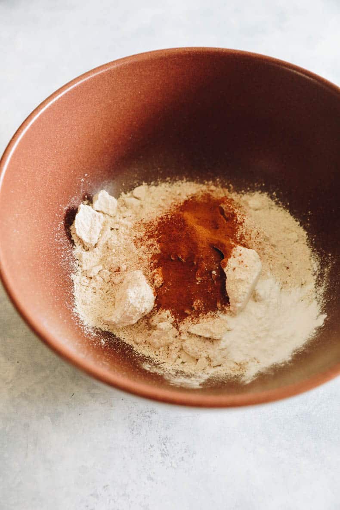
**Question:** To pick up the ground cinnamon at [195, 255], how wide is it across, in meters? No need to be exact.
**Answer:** 0.04 m

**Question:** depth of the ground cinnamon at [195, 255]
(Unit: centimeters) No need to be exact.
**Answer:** 30 cm

